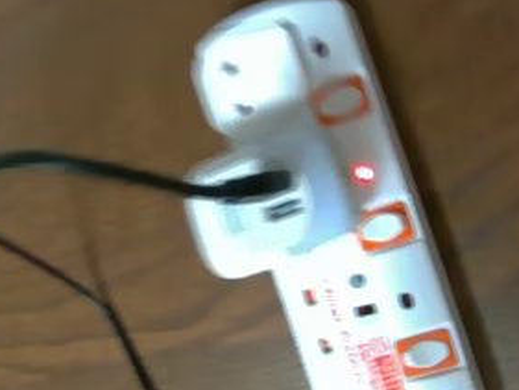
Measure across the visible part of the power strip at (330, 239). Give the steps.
Physical span ≈ 8.5 cm
Opposite edges: (224, 276), (421, 208)
Apparent span = sqrt((421 - 224)^2 + (276 - 208)^2) = 208 px
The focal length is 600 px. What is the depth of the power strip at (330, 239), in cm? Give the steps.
Depth = focal length * physical span / apparent span = 600 * 8.5 / 208 = 24.5 cm
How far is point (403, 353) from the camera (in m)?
0.247
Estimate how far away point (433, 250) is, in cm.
24.9
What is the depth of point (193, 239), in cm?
32.4
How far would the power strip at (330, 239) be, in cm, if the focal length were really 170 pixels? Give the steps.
Depth = focal length * physical span / apparent span = 170 * 8.5 / 208 = 6.9 cm
